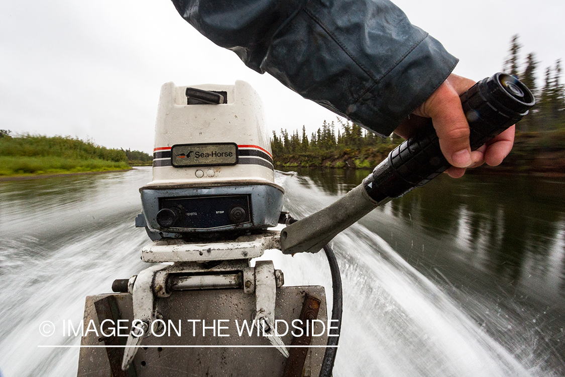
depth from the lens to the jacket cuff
34.8 cm

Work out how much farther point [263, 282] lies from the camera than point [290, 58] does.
14.4 cm

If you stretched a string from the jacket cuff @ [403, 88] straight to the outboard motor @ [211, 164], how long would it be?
41.8 cm

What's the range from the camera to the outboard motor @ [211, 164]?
62.7 cm

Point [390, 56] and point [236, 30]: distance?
19.4 cm

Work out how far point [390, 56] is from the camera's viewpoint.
34.3 cm

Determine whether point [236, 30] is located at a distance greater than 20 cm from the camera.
yes

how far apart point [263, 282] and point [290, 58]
37.1 cm

